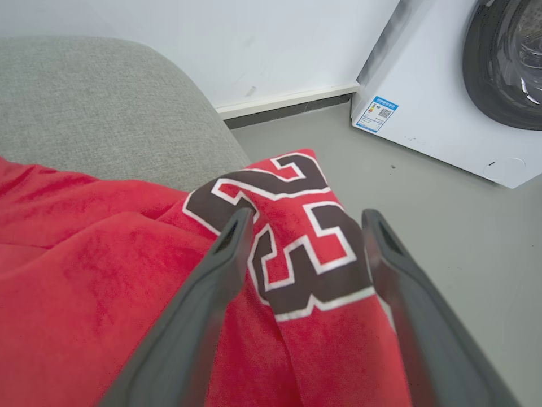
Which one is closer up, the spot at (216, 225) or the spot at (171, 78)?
The spot at (216, 225)
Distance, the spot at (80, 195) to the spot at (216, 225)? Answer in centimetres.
Around 7.4 cm
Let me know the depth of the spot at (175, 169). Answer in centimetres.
Around 21.2 cm
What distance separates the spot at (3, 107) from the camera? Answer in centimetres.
Around 19.6 cm
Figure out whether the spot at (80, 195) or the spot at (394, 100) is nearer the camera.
The spot at (80, 195)
